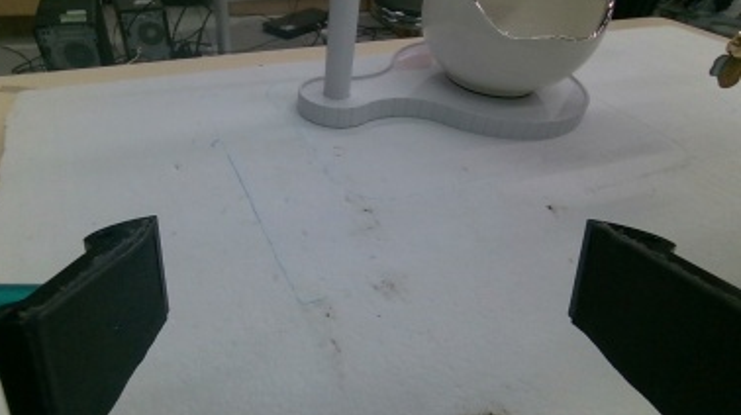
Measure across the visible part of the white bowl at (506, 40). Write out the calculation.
Real size ~ 12.0 cm
Opposite edges: (426, 36), (600, 36)
Apparent size = 600 - 426 = 174 px
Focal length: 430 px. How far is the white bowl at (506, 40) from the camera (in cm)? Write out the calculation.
Depth = focal length * real size / apparent size = 430 * 12.0 / 174 = 29.7 cm
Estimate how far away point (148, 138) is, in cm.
29.1
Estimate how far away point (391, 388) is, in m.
0.170
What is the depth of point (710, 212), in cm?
27.2
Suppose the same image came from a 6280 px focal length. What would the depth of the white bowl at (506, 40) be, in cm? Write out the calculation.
Depth = focal length * real size / apparent size = 6280 * 12.0 / 174 = 433.1 cm
